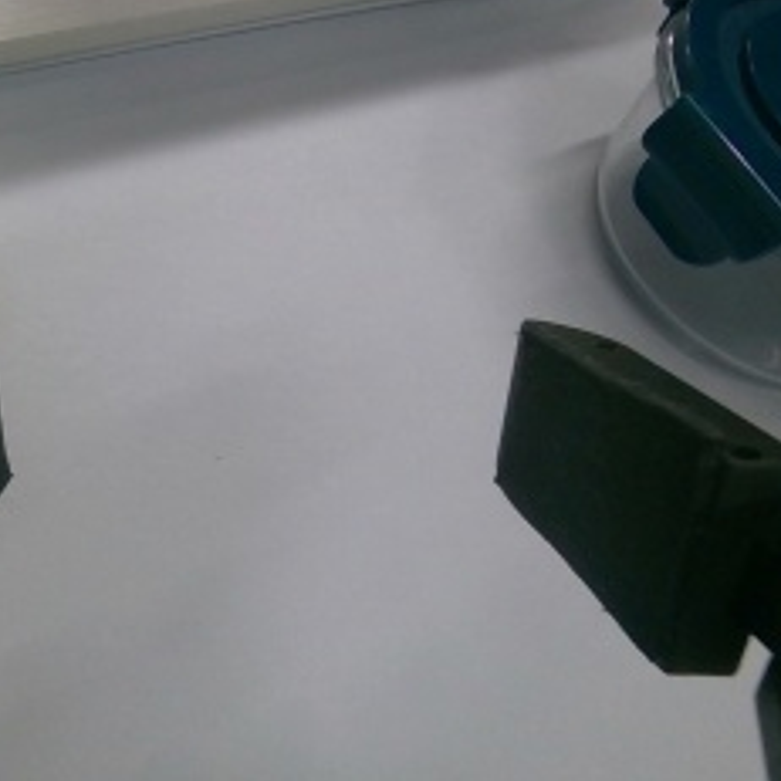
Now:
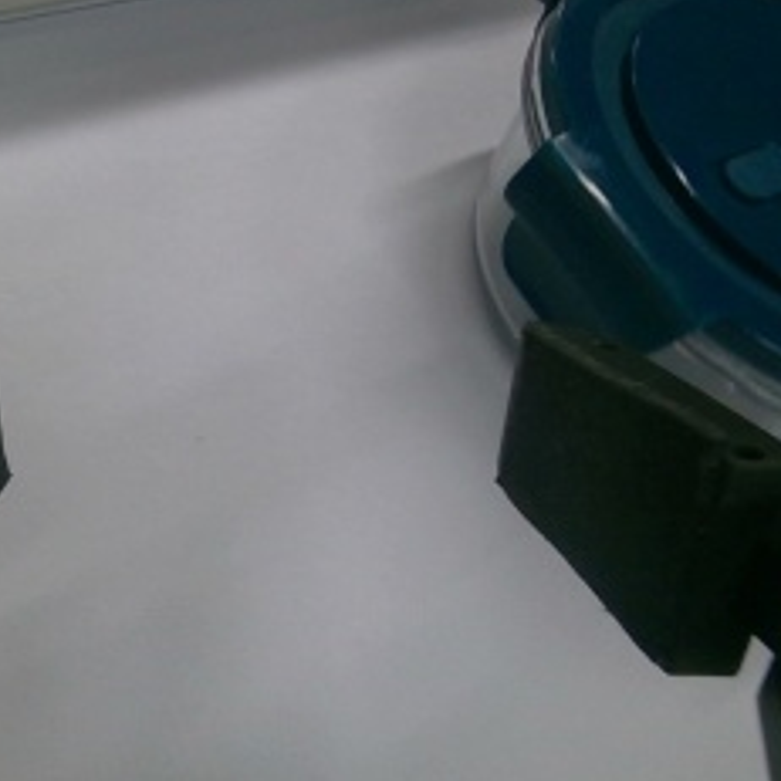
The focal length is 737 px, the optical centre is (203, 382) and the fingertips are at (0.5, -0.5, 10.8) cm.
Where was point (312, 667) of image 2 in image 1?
[314, 674]
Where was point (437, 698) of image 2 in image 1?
[437, 704]
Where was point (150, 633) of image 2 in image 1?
[152, 643]
